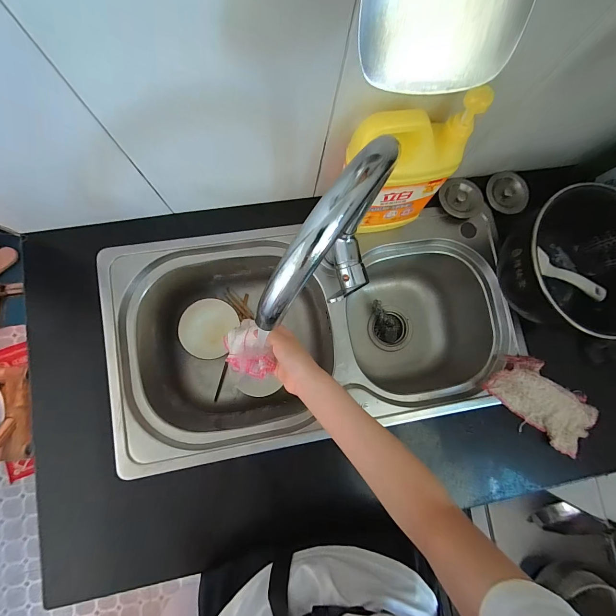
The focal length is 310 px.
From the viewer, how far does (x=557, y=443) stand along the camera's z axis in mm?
539

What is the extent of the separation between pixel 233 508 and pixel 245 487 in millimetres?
36

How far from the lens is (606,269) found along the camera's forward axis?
53.2cm

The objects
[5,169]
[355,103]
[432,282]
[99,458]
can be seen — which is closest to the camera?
[355,103]

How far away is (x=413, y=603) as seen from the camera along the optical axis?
0.36m

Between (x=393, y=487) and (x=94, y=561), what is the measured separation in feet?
1.59

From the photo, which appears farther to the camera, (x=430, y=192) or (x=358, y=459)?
(x=430, y=192)

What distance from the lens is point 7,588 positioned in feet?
3.56

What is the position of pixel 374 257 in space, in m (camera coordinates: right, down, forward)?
(0.124, -0.094, 0.568)

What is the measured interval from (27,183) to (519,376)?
33.51 inches

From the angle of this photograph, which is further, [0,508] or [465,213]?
[0,508]

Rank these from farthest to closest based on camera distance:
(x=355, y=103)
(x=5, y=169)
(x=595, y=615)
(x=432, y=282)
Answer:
(x=595, y=615), (x=432, y=282), (x=5, y=169), (x=355, y=103)

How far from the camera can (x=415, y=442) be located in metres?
0.52

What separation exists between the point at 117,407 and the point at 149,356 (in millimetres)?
107

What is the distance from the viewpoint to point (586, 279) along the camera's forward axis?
0.53 meters

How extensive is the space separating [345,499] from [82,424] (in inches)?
18.24

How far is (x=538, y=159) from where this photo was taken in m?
0.55

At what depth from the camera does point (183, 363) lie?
679mm

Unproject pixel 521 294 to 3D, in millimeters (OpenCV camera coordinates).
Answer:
(345, -22, 494)

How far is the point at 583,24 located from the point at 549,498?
1267 mm

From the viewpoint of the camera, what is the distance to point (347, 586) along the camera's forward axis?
1.171 ft

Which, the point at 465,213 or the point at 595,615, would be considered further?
the point at 595,615

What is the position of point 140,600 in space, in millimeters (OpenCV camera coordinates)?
(-614, 1075, 1121)
